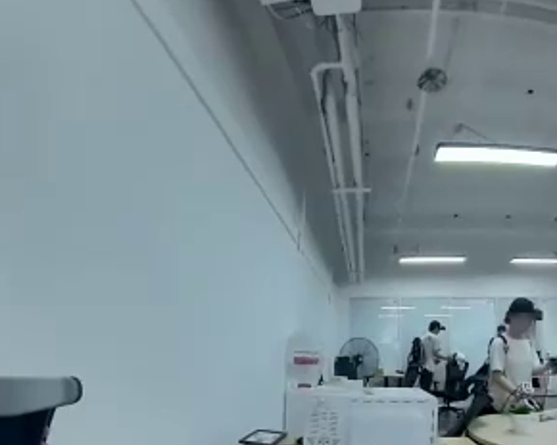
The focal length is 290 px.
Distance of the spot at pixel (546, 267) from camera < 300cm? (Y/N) N
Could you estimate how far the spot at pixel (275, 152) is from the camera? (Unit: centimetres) roughly 243.1cm
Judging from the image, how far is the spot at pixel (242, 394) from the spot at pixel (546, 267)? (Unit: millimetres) roughly 6394mm
